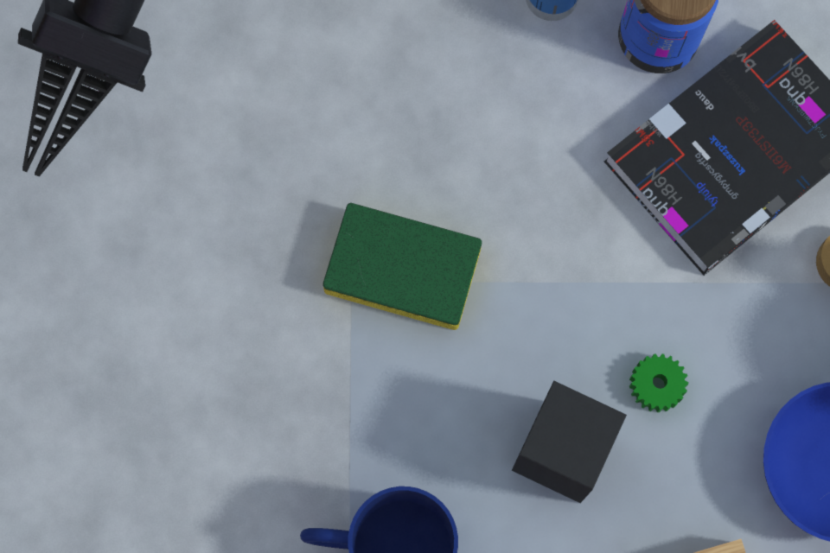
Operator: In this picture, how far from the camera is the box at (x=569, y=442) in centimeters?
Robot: 128 cm
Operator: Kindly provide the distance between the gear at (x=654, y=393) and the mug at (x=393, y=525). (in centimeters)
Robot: 22 cm
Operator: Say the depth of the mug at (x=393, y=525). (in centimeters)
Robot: 135 cm
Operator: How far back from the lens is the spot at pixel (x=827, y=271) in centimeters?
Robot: 138 cm
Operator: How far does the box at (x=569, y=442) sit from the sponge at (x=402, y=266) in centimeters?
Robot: 20 cm
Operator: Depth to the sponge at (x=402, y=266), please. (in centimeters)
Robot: 138 cm
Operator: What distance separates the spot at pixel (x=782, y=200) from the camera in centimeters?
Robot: 139 cm
